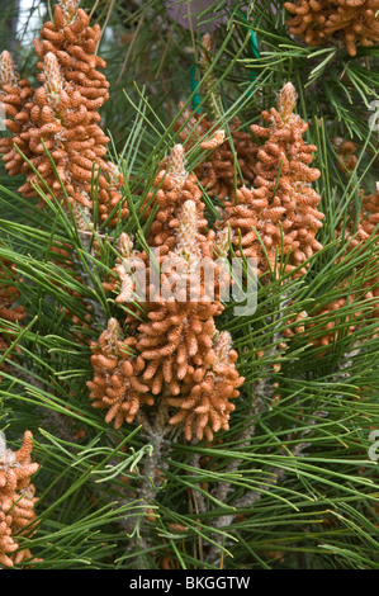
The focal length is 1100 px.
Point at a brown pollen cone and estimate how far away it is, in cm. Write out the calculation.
Position in the image: (280, 194)
Endpoints: (273, 270), (288, 83)
Apparent size = sqrt((288 - 273)^2 + (270 - 83)^2) = 188 px
Physical size: about 8.4 cm
Depth = focal length * physical size / apparent size = 1100 * 8.4 / 188 = 49.1 cm
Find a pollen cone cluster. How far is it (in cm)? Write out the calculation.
Position in the image: (173, 317)
Endpoints: (170, 421), (178, 145)
Apparent size = sqrt((178 - 170)^2 + (421 - 145)^2) = 276 px
Physical size: about 11.4 cm
Depth = focal length * physical size / apparent size = 1100 * 11.4 / 276 = 45.4 cm
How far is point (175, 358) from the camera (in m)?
0.454
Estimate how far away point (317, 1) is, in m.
0.538
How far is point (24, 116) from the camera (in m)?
0.483
